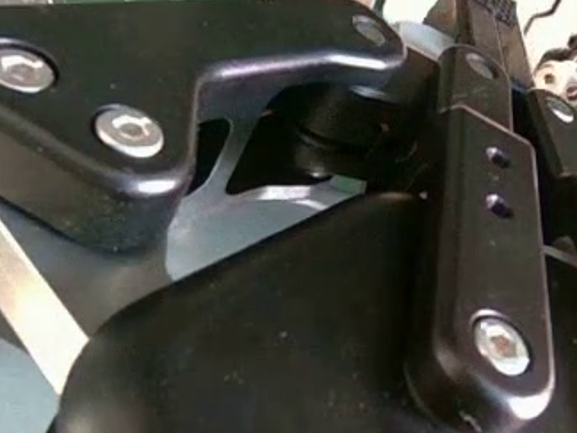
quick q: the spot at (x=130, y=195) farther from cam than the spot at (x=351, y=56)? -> No.
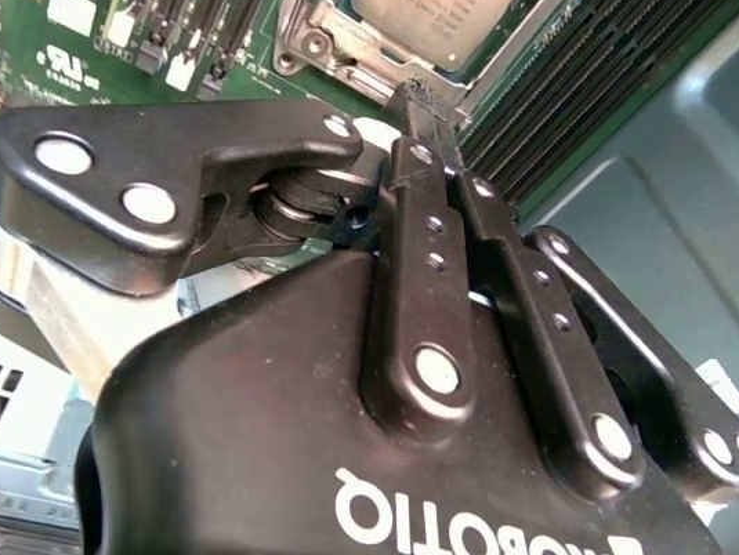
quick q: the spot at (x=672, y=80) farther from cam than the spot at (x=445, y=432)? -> Yes.
